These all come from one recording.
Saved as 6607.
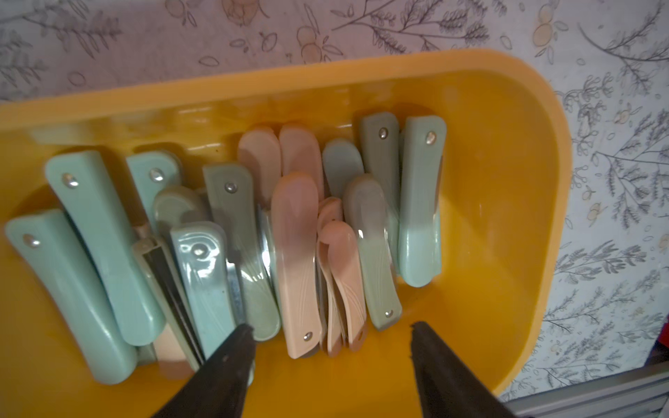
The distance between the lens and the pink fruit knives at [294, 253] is twelve centimetres.
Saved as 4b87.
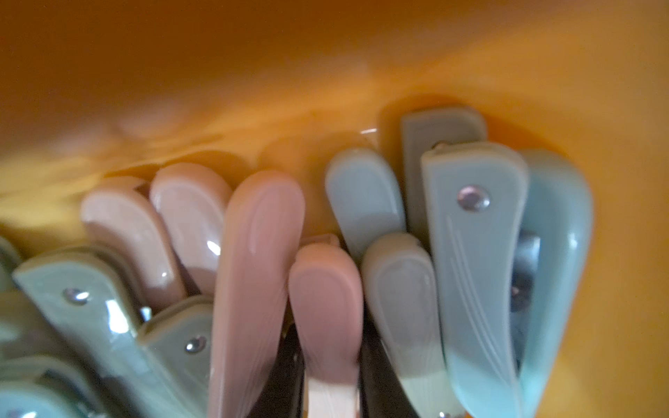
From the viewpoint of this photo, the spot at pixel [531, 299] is eight centimetres away.
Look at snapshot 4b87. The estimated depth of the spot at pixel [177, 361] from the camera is eight centimetres.
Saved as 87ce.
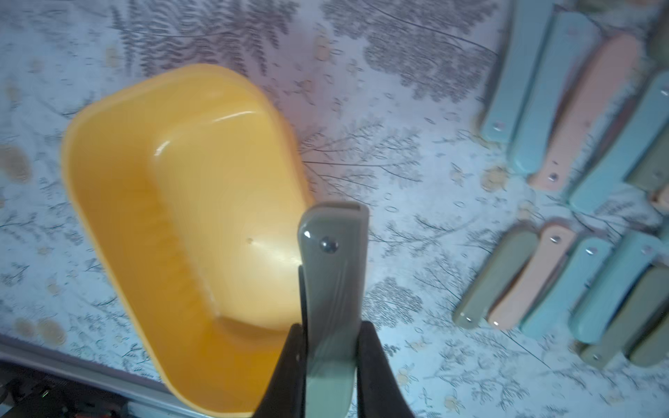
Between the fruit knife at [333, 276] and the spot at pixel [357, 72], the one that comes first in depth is the fruit knife at [333, 276].
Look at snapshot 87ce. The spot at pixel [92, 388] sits thirty centimetres from the camera.
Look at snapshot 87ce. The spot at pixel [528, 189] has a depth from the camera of nineteen centimetres.
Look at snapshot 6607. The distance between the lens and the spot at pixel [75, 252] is eleven centimetres.
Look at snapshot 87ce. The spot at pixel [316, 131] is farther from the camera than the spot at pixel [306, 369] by eleven centimetres.
